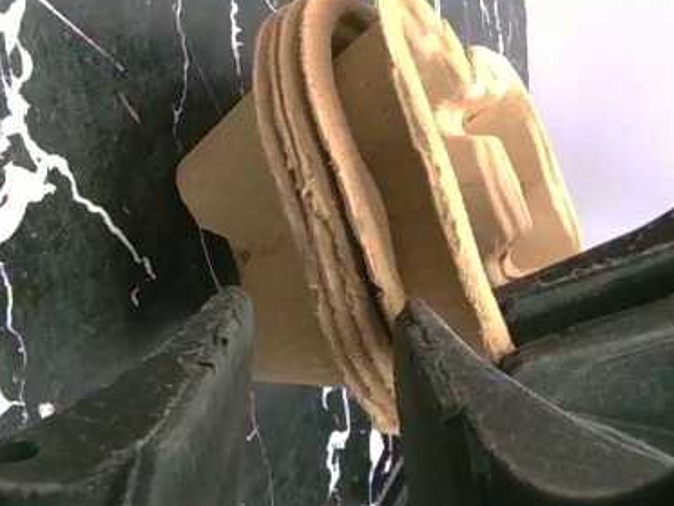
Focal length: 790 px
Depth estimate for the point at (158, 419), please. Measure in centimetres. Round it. 9 cm
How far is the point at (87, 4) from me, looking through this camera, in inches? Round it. 7 in
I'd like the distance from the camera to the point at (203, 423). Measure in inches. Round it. 4 in
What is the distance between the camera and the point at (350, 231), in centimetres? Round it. 16 cm
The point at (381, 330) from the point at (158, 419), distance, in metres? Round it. 0.08 m
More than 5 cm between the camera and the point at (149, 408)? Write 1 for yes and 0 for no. 1
